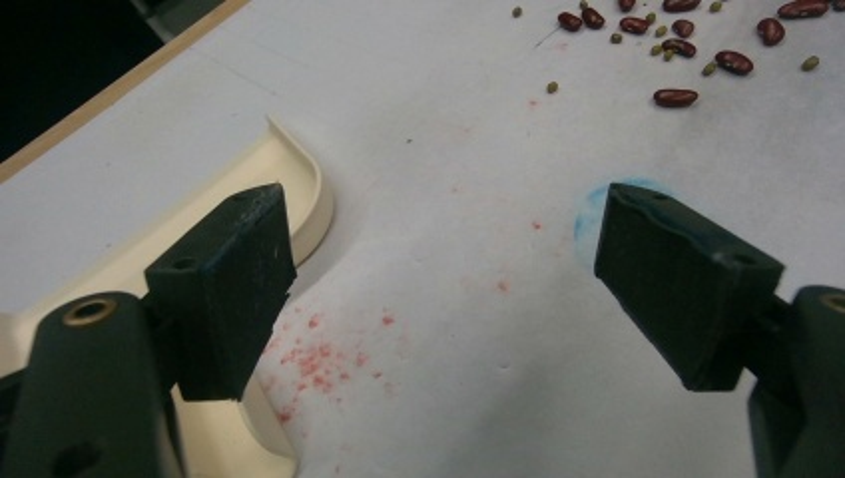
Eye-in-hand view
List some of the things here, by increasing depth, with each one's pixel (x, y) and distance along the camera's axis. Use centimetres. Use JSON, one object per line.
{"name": "cream plastic dustpan", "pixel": [220, 439], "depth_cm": 15.2}
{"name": "red kidney bean", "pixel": [734, 62], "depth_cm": 18.2}
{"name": "red kidney bean", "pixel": [666, 98], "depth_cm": 18.3}
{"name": "red kidney bean", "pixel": [770, 30], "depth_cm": 18.7}
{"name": "red kidney bean", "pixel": [684, 48], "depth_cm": 19.6}
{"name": "red kidney bean", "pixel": [684, 28], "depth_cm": 20.4}
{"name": "red kidney bean", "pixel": [630, 24], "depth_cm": 21.5}
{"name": "red kidney bean", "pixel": [566, 20], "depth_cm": 23.1}

